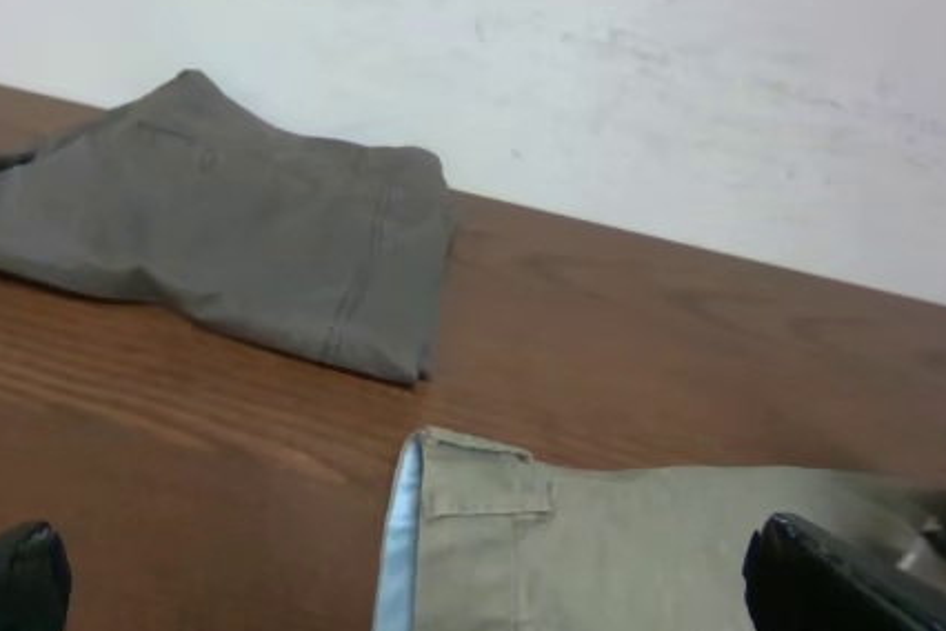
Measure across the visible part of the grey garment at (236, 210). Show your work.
Physical span ≈ 27.2 cm
Opposite edges: (26, 151), (443, 269)
Span in pixels = √((443 − 26)² + (269 − 151)²) = 433 px
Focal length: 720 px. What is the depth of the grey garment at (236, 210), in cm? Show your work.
Depth = focal length × physical span / span in pixels = 720 × 27.2 / 433 = 45.2 cm
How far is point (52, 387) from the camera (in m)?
0.33
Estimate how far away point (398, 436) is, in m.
0.35
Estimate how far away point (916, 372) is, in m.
0.51
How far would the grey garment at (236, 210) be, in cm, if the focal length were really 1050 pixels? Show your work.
Depth = focal length × physical span / span in pixels = 1050 × 27.2 / 433 = 66.0 cm
